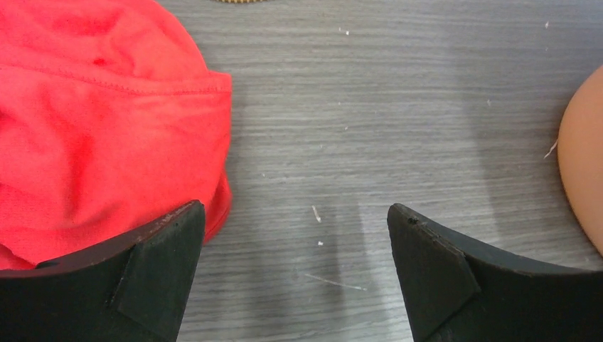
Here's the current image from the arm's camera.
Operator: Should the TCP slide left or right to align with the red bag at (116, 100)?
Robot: left
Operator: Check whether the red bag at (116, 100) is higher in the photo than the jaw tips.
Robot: yes
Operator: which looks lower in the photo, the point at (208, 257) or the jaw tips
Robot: the point at (208, 257)
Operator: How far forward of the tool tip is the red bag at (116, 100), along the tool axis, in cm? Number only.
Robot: 4.6
